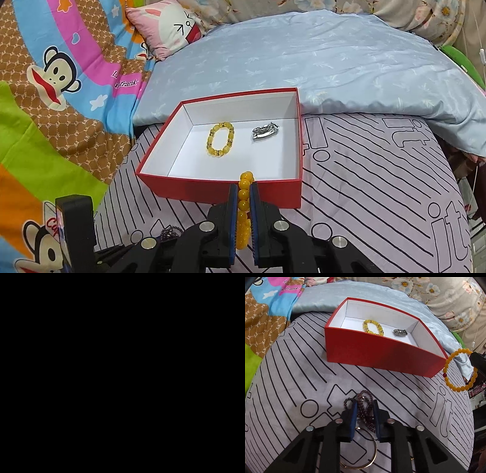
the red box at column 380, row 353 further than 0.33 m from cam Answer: No
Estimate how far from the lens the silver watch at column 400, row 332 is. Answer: Approx. 0.25 m
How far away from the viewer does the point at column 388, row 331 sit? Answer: Approx. 0.25 m
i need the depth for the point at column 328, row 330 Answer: Approx. 0.10 m
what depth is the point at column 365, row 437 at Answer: Approx. 0.11 m
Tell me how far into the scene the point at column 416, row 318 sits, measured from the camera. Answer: Approx. 0.24 m
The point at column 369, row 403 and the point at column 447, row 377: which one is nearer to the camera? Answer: The point at column 369, row 403
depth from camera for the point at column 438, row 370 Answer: Approx. 0.17 m
